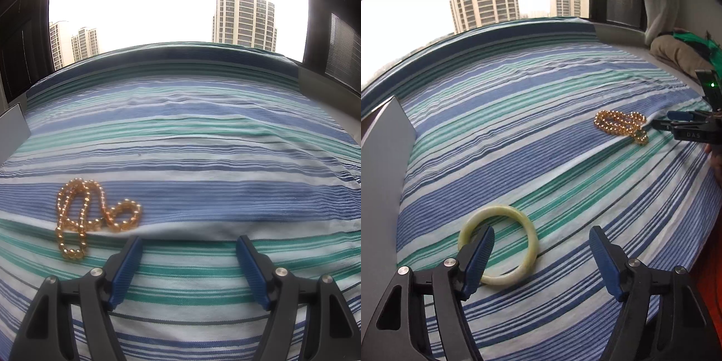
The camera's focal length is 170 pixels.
Seen from the camera, the striped sheet located at (191,155) lies at a depth of 189 millimetres.
Of the spot at pixel (320,169) and the spot at pixel (116,96), the one in front from the camera's view is the spot at pixel (320,169).
The estimated depth of the spot at pixel (158,139) from the camera is 216 millimetres.
By my estimate, the spot at pixel (125,186) is 160 millimetres from the camera.
The depth at the spot at pixel (194,231) is 124 millimetres.
The camera sees the spot at pixel (164,337) at a depth of 73 millimetres.
The depth at the spot at pixel (123,98) is 361 millimetres.
